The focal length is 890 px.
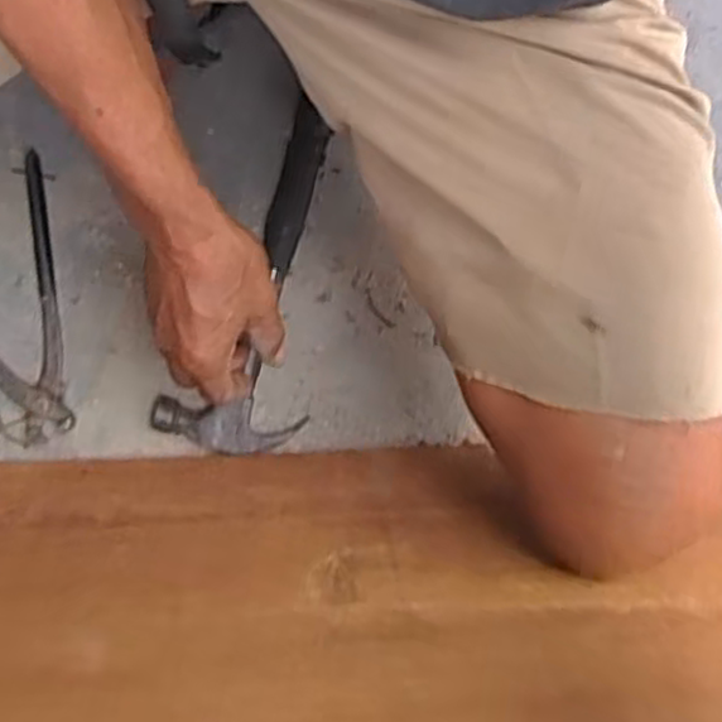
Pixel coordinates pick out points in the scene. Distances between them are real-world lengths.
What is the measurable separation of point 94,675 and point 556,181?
1.024ft

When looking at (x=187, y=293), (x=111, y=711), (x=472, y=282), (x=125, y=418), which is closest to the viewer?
(x=111, y=711)

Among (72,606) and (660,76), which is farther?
(72,606)

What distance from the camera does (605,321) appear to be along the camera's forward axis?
0.436 m

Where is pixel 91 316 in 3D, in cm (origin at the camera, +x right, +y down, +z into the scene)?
(-21.0, -3.7, 68.3)

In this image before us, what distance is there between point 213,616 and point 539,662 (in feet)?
0.523

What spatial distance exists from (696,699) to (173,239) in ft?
1.090

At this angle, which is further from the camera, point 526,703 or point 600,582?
point 600,582

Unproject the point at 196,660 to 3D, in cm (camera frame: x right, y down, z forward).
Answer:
(-7.9, 13.6, 44.5)

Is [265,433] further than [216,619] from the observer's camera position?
Yes

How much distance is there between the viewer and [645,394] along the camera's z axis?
0.440 metres

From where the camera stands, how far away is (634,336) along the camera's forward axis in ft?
1.428

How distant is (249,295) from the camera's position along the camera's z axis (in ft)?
1.738

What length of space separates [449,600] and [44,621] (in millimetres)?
207

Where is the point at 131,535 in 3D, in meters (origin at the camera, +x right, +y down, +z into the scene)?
(-0.140, 0.102, 0.558)

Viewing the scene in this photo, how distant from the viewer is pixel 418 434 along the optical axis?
70.5cm

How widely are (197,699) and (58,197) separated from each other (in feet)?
1.348

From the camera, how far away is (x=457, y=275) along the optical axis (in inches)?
18.35

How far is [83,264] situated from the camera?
0.682 metres

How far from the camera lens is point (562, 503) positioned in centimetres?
48.2

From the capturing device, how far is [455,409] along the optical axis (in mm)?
703

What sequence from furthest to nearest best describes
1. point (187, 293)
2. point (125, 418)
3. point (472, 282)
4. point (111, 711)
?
1. point (125, 418)
2. point (187, 293)
3. point (472, 282)
4. point (111, 711)

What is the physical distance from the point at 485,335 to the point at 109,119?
0.732 ft
